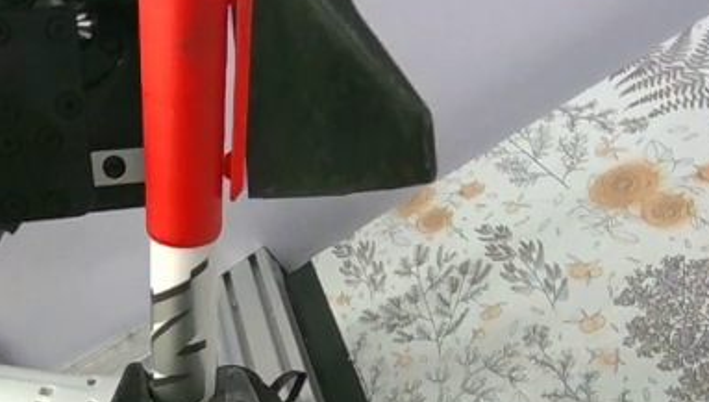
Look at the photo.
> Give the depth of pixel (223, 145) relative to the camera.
11.2 centimeters
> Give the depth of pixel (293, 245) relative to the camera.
75.0 centimeters
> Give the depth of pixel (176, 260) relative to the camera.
11.4 centimeters
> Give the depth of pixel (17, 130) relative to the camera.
17.9 centimeters
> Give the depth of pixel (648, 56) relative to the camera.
69.3 centimeters
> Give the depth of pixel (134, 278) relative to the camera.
72.7 centimeters
